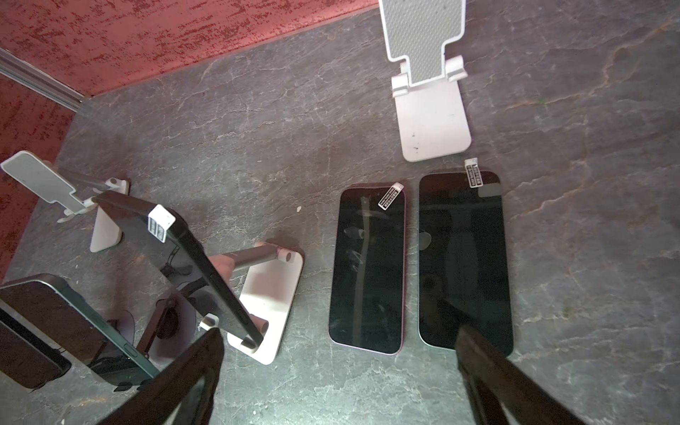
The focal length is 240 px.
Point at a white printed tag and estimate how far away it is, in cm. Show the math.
Location: (397, 186)
Edge pixels: (381, 207), (400, 183)
Size in pixels = √((400 − 381)² + (207 − 183)²) = 31 px
Real size ≈ 3.0 cm
Distance = focal length × real size ÷ size in pixels = 240 × 3.0 ÷ 31 = 23.2 cm
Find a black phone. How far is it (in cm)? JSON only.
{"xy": [67, 315], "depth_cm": 20.7}
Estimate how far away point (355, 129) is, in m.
0.297
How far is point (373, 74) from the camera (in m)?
0.312
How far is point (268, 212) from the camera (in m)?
0.306
